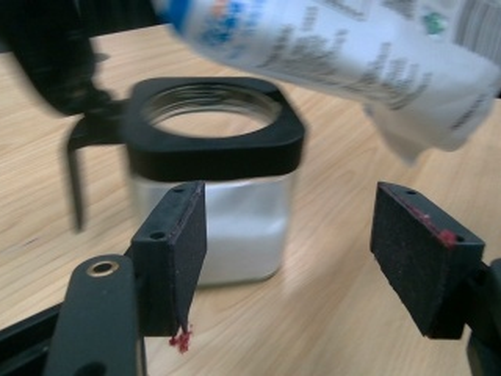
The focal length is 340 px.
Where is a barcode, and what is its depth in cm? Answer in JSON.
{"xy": [486, 35], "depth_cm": 14.2}
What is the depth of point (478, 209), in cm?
23.4
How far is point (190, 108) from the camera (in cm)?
17.0
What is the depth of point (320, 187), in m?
0.243
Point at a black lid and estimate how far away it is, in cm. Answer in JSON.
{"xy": [169, 157], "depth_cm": 11.6}
